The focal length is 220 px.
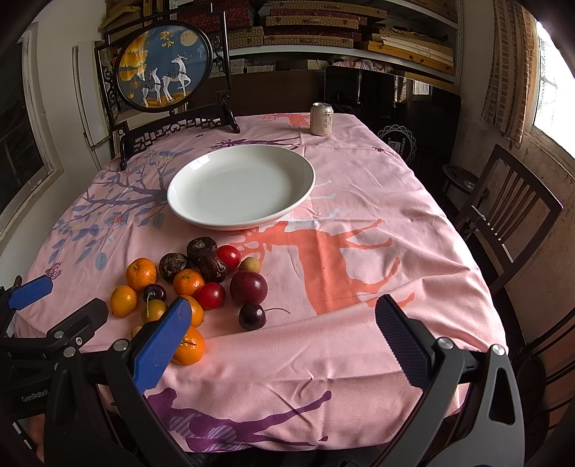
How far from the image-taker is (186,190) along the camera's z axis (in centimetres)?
37.4

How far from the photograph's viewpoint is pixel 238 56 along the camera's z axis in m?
1.031

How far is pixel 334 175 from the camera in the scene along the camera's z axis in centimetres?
41.5

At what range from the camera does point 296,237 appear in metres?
0.306

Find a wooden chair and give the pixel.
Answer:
(503, 200)

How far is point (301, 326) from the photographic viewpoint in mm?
201

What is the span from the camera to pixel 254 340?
0.195m

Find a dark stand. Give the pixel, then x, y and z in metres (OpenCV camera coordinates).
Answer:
(161, 68), at (-0.358, -0.486, 0.433)

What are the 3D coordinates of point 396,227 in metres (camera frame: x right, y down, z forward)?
(0.171, -0.011, 0.308)

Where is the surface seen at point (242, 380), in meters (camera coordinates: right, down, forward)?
(-0.037, 0.128, 0.161)

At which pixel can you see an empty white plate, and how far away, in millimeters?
(241, 186), 388 millimeters

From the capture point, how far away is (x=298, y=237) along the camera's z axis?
0.304 m

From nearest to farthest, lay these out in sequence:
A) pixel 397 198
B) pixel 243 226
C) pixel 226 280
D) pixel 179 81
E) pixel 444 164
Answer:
pixel 226 280 < pixel 243 226 < pixel 397 198 < pixel 179 81 < pixel 444 164

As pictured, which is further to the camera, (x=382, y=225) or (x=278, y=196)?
(x=278, y=196)

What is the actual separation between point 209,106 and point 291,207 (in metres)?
0.530

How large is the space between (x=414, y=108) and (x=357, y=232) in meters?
1.314

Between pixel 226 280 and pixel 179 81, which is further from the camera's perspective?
pixel 179 81

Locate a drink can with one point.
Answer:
(322, 119)

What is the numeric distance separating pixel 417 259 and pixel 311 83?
122.2 cm

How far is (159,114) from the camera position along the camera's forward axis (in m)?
1.132

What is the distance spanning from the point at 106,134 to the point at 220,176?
1529 mm
